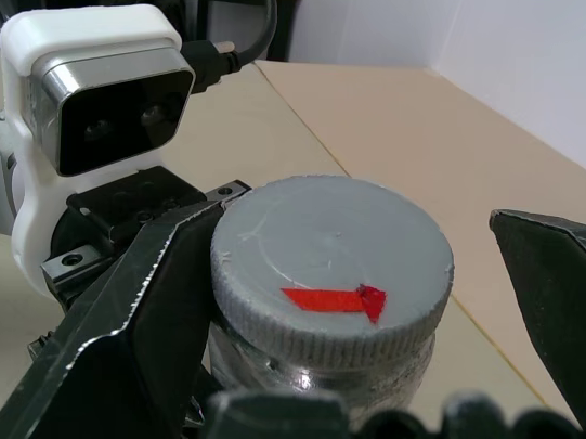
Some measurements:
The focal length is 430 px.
**width of the grey lid at (330,256)? In cm, please.**
It's about 4.5 cm across.

